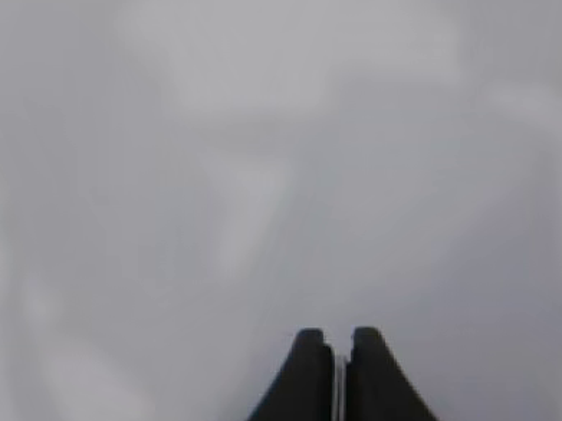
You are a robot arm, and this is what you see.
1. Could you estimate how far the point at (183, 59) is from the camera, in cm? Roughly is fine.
Around 30 cm.
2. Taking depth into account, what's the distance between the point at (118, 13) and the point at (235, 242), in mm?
Around 116 mm.
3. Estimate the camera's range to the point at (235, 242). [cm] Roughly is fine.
Around 28 cm.
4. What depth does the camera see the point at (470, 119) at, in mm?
Around 244 mm.
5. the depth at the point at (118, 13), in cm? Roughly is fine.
Around 31 cm.
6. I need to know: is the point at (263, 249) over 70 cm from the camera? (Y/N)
N.
